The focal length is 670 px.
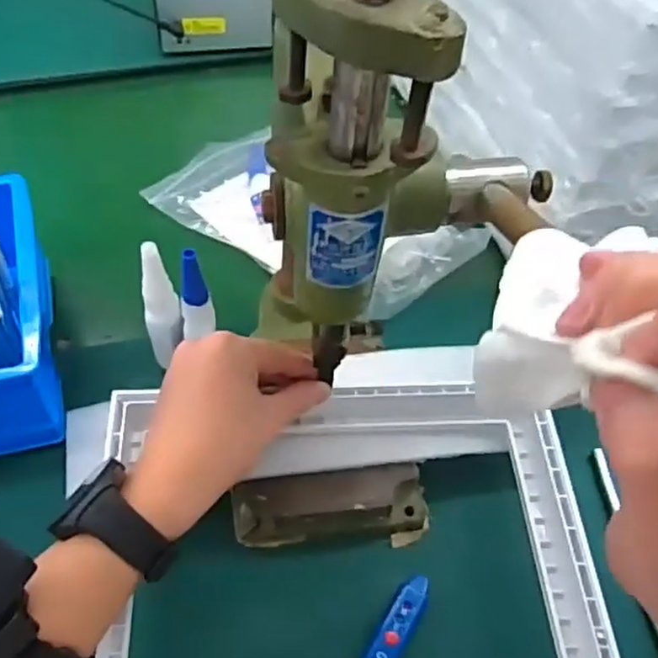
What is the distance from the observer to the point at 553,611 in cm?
36.3

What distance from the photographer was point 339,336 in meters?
0.382

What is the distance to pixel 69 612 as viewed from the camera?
28.2 centimetres

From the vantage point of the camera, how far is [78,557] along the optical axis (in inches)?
11.69

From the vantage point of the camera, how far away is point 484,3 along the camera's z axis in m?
0.561

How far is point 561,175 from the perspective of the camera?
1.677 ft

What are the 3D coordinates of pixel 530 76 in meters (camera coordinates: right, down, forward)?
(0.137, -0.170, 0.537)

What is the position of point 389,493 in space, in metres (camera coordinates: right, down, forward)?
(0.036, 0.110, 0.426)

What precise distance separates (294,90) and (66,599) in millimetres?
245

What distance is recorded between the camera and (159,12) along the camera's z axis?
2.420ft

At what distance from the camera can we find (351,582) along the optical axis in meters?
0.415

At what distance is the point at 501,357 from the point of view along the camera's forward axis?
25.1 centimetres

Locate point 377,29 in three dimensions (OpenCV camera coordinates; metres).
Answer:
(0.013, -0.093, 0.243)

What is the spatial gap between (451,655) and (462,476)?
0.379 ft
